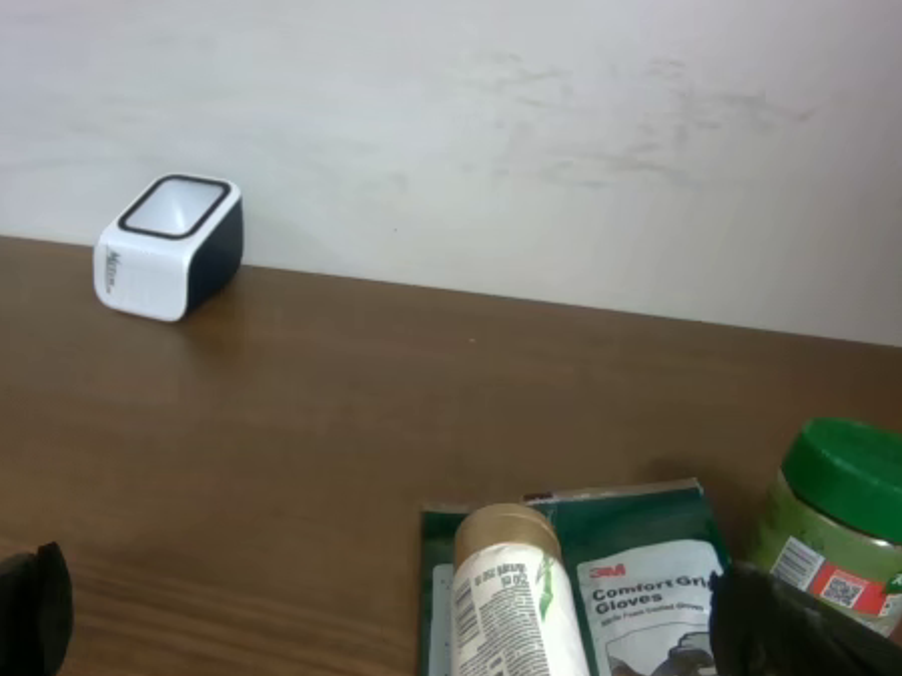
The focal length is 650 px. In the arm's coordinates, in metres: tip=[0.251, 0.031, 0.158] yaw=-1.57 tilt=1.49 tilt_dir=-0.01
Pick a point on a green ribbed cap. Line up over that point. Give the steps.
Green ribbed cap: pixel (894, 490)
Going straight down, the gripper lands: below the image
Gap right in the image ~ 0.208 m
Gap up in the image ~ 0.131 m
Image right, in the arm's axes = (cos(yaw), sin(yaw)) = (cos(-1.57), sin(-1.57)) = (0.001, -1.000)
Image up, in the arm's axes = (-sin(yaw), cos(yaw)) = (1.000, 0.001)
Move = gap right * image right + gap up * image up = 0.208 * (0.001, -1.000) + 0.131 * (1.000, 0.001) = (0.131, -0.208) m
Goal = tip + move = (0.251, 0.031) + (0.131, -0.208) = (0.382, -0.177) m
Length of the move = sqrt(0.131**2 + (-0.208)**2) = 0.246 m
Lined up to begin with (within 0.02 m)? 0.246 >= 0.02, so no
